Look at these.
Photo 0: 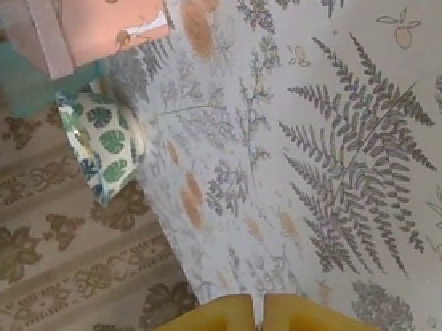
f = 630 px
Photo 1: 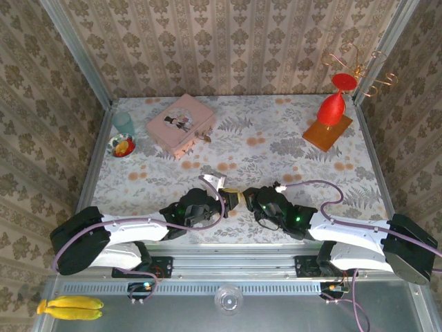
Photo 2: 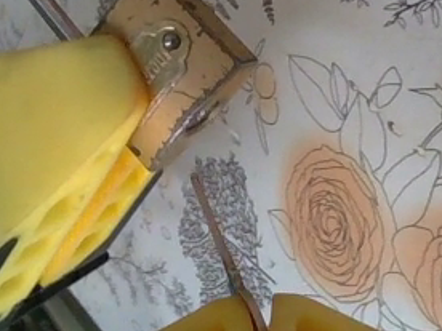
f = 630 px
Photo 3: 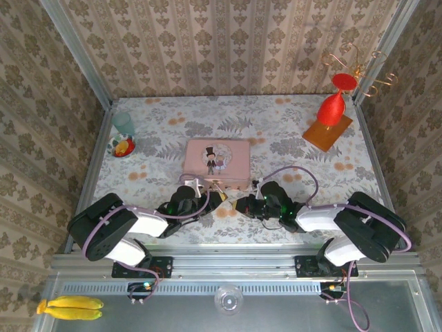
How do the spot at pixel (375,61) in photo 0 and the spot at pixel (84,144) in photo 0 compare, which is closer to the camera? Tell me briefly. The spot at pixel (375,61) in photo 0, by the look of it.
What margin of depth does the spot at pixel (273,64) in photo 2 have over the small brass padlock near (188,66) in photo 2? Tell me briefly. Depth difference is 0.061 metres.
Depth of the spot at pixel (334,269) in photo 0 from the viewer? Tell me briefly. Roughly 0.342 metres from the viewpoint.
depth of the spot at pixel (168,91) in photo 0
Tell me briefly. I'd estimate 0.478 metres.
